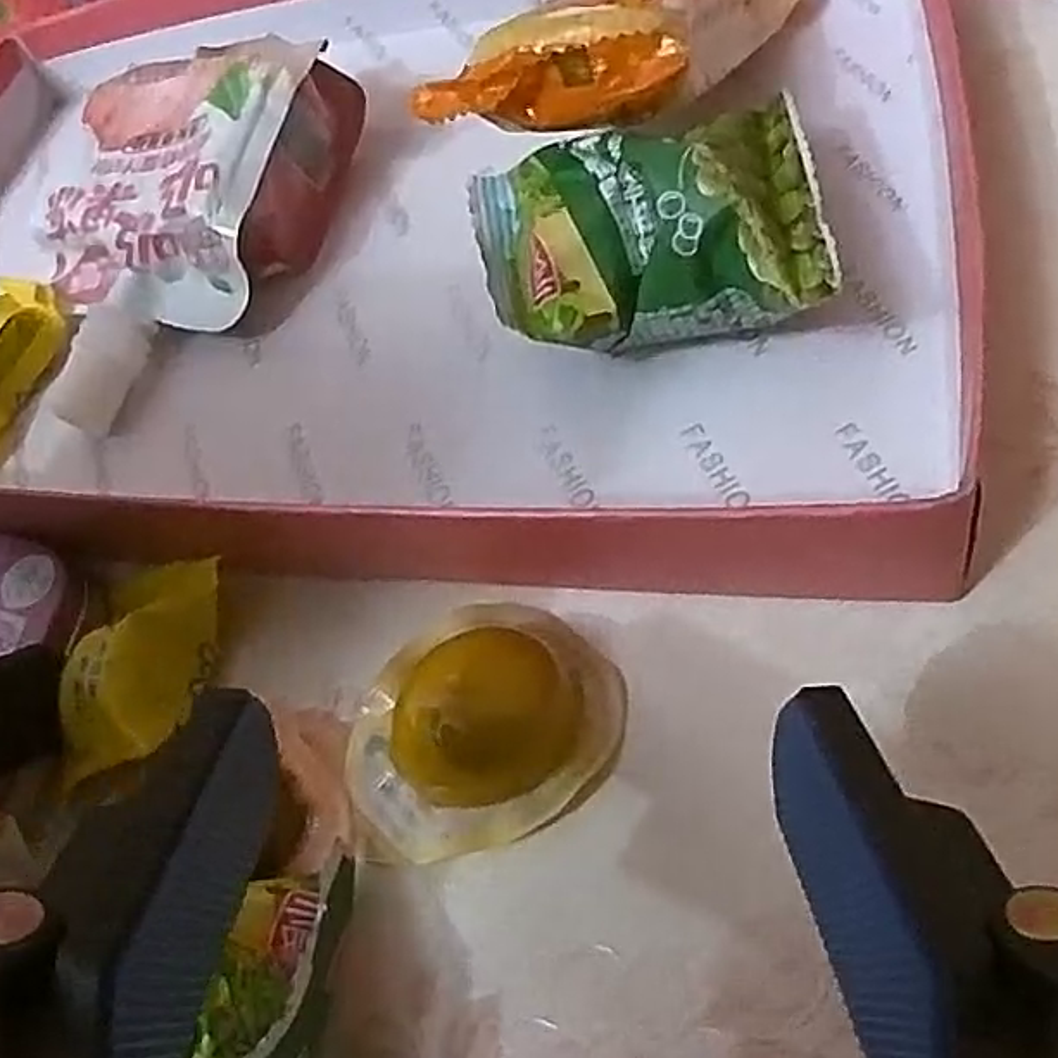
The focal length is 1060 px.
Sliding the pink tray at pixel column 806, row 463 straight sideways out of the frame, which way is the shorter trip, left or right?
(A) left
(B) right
B
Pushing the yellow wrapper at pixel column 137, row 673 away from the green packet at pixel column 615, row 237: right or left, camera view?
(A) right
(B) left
B
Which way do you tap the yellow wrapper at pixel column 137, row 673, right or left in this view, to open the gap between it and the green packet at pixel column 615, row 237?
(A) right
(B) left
B
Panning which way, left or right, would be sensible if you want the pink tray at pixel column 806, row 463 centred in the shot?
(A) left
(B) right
B
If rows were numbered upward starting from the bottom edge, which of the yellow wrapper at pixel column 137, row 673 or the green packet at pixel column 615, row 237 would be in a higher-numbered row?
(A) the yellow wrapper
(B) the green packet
B
